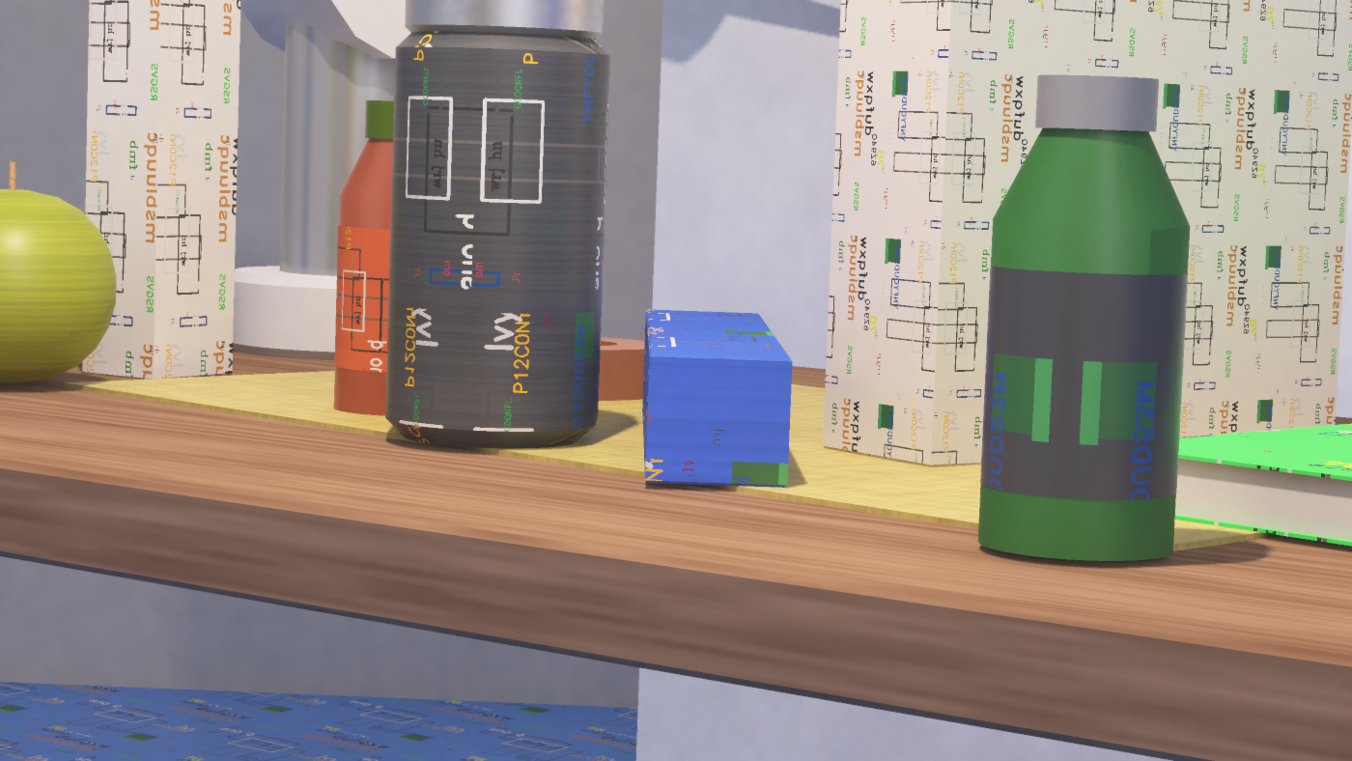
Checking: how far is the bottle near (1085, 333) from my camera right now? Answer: ~68.1 cm
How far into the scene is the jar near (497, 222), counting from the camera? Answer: ~86.7 cm
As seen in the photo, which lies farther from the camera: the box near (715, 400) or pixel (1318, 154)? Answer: Pixel (1318, 154)
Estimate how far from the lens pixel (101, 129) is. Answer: ~108.7 cm
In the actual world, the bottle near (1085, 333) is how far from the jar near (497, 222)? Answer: ~24.5 cm
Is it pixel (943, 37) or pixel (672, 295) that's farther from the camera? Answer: Pixel (672, 295)
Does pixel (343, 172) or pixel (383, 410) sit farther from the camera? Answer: Pixel (343, 172)
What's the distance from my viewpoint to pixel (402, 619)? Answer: ~72.7 cm
